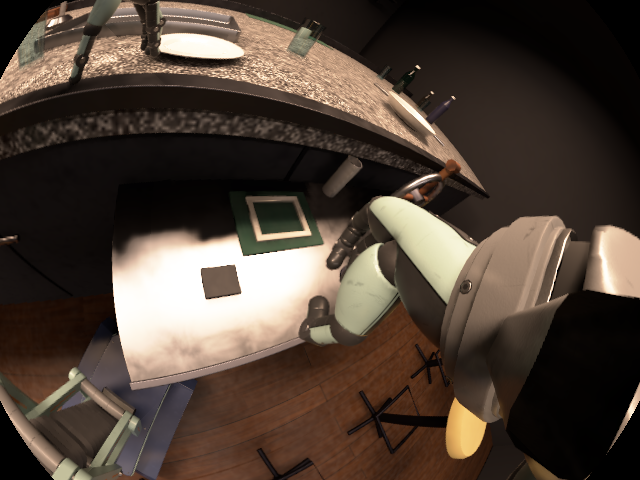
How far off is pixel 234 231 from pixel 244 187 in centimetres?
11.2

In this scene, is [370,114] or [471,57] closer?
[370,114]

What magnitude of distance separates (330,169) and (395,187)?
1.287ft

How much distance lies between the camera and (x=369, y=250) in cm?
9.4

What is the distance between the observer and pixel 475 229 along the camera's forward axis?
83.70 inches

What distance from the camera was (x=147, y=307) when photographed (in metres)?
0.23

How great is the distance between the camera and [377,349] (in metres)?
1.43

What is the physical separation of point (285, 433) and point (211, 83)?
1400 mm

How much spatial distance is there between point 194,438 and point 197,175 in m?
1.17

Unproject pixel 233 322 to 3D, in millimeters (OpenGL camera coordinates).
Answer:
(-132, -126, -296)

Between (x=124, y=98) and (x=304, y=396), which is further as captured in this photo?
(x=304, y=396)

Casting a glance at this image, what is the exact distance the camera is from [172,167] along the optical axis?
0.35 meters

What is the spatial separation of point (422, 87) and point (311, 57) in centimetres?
279.5

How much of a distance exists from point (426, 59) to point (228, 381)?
4.12 meters

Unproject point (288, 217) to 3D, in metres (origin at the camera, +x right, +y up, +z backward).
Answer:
(-0.065, 0.047, -0.443)

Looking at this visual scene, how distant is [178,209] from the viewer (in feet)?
1.07

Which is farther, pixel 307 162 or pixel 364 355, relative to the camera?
pixel 364 355

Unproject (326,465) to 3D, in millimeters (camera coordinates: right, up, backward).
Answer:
(39, -1368, -794)

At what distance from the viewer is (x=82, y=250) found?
363 mm

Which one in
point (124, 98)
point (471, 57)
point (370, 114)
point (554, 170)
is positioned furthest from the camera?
point (471, 57)

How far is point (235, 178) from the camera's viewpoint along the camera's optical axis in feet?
1.53

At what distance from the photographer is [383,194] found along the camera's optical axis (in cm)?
73.6

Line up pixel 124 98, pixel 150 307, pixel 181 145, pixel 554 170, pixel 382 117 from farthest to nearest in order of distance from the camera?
pixel 554 170 → pixel 382 117 → pixel 181 145 → pixel 150 307 → pixel 124 98
